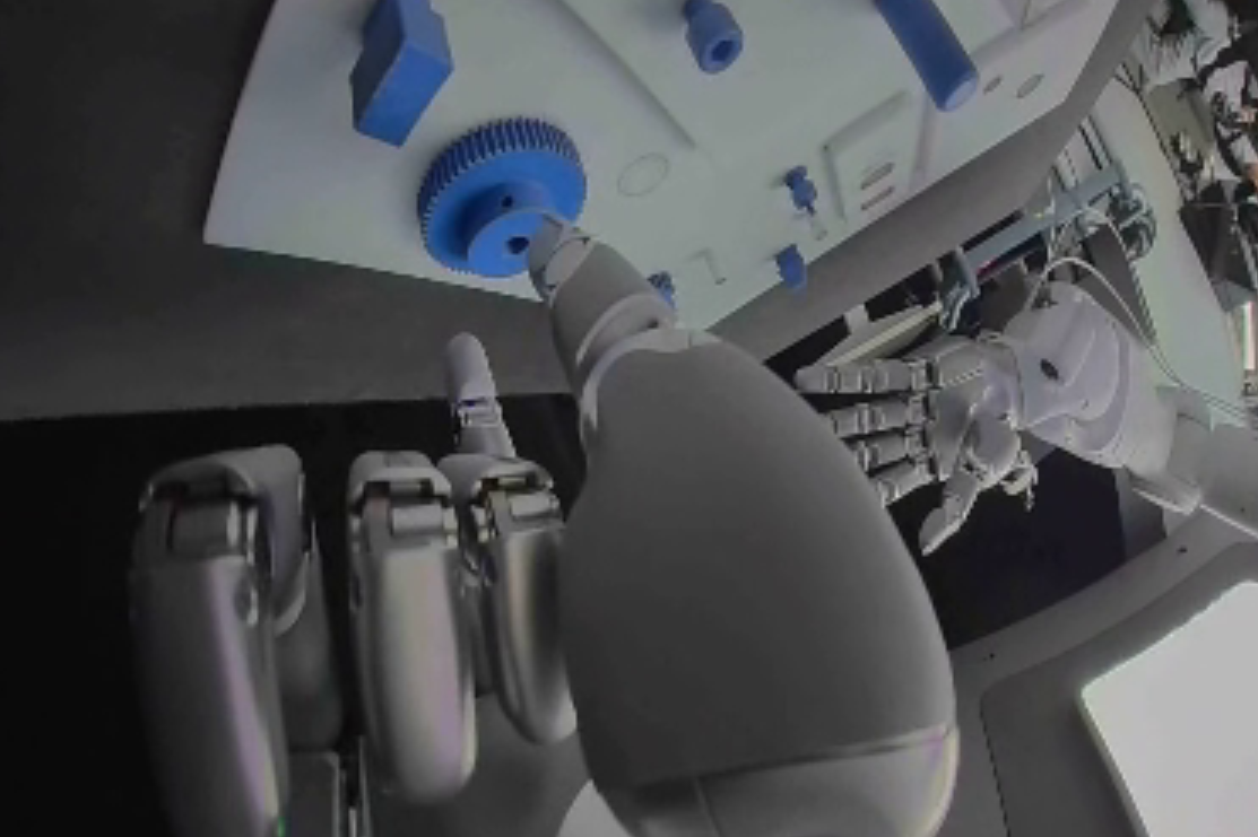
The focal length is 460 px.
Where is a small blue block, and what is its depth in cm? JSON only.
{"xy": [401, 62], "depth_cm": 7.3}
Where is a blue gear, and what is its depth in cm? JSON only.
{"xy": [483, 205], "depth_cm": 13.5}
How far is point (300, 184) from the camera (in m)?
0.113
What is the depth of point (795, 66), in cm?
12.8
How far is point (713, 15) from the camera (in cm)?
9.2
